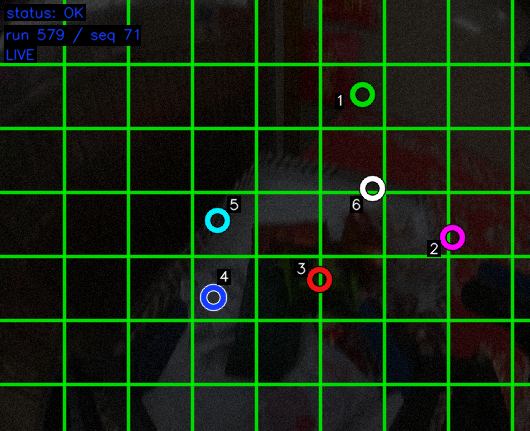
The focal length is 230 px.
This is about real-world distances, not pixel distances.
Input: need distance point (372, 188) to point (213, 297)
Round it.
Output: 22 centimeters
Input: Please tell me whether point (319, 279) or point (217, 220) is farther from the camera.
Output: point (217, 220)
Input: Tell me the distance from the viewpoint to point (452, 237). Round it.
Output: 22 centimeters
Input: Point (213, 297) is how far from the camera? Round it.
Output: 16 centimeters
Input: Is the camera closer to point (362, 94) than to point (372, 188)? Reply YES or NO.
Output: NO
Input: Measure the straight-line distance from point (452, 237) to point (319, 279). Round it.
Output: 23 centimeters
